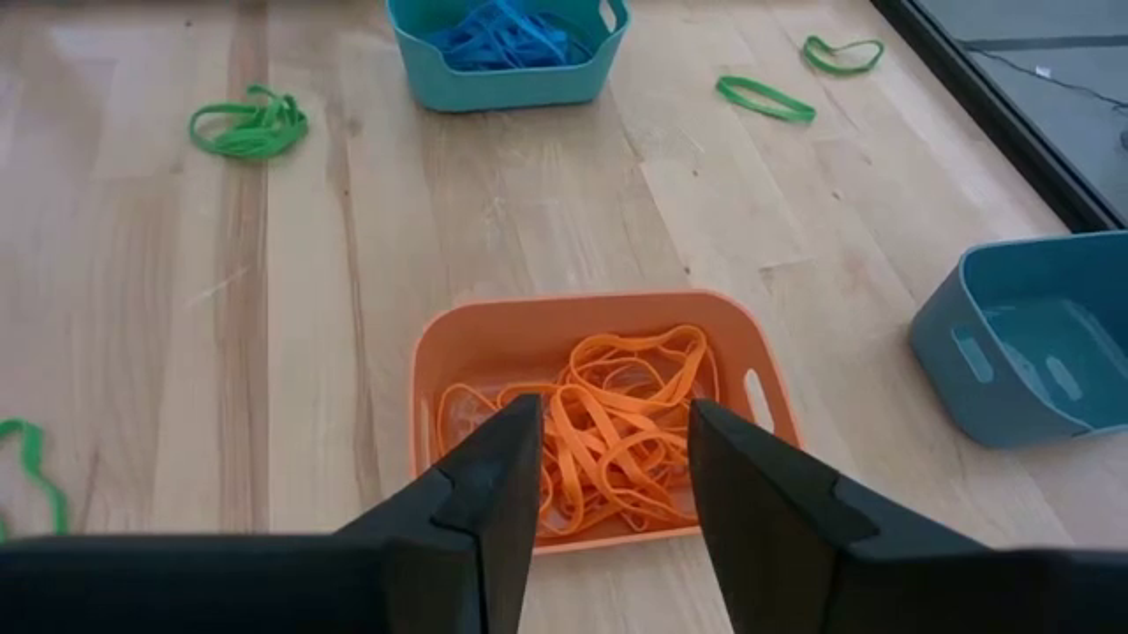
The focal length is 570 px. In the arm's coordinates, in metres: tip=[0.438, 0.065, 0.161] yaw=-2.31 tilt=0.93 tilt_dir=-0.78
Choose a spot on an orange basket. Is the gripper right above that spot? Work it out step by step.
Orange basket: at (496, 344)
Going straight down, the gripper lands at: (573, 554)
Error right in the picture: about -0.036 m
Error up in the picture: about 0.089 m
Picture right, in the arm's axes = (cos(yaw), sin(yaw)) = (cos(-2.31), sin(-2.31)) = (-0.674, -0.739)
Picture up, in the arm's axes = (-sin(yaw), cos(yaw)) = (0.739, -0.674)
Move = error right * picture right + error up * picture up = -0.036 * (-0.674, -0.739) + 0.089 * (0.739, -0.674) = (0.090, -0.033) m
Goal = tip + move = (0.438, 0.065) + (0.090, -0.033) = (0.528, 0.032) m
Length of the move = sqrt(0.090^2 + (-0.033)^2) = 0.096 m
Lined up (within 0.02 m)? 0.096 >= 0.02, so no
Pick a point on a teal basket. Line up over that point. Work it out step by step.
Teal basket: at (452, 90)
Going straight down, the gripper lands at: (573, 554)
Error right in the picture: about -0.078 m
Error up in the picture: about 0.280 m
Picture right, in the arm's axes = (cos(yaw), sin(yaw)) = (cos(-2.31), sin(-2.31)) = (-0.674, -0.739)
Picture up, in the arm's axes = (-sin(yaw), cos(yaw)) = (0.739, -0.674)
Move = error right * picture right + error up * picture up = -0.078 * (-0.674, -0.739) + 0.280 * (0.739, -0.674) = (0.259, -0.131) m
Goal = tip + move = (0.438, 0.065) + (0.259, -0.131) = (0.697, -0.066) m
Length of the move = sqrt(0.259^2 + (-0.131)^2) = 0.290 m
Lined up already (within 0.02 m)? 0.290 >= 0.02, so no
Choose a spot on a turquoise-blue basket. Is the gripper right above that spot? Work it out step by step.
Turquoise-blue basket: at (1019, 324)
Going straight down, the gripper lands at: (573, 554)
Error right in the picture: about 0.281 m
Error up in the picture: about 0.144 m
Picture right, in the arm's axes = (cos(yaw), sin(yaw)) = (cos(-2.31), sin(-2.31)) = (-0.674, -0.739)
Picture up, in the arm's axes = (-sin(yaw), cos(yaw)) = (0.739, -0.674)
Move = error right * picture right + error up * picture up = 0.281 * (-0.674, -0.739) + 0.144 * (0.739, -0.674) = (-0.083, -0.305) m
Goal = tip + move = (0.438, 0.065) + (-0.083, -0.305) = (0.355, -0.240) m
Length of the move = sqrt((-0.083)^2 + (-0.305)^2) = 0.316 m
Lined up (within 0.02 m)? 0.316 >= 0.02, so no
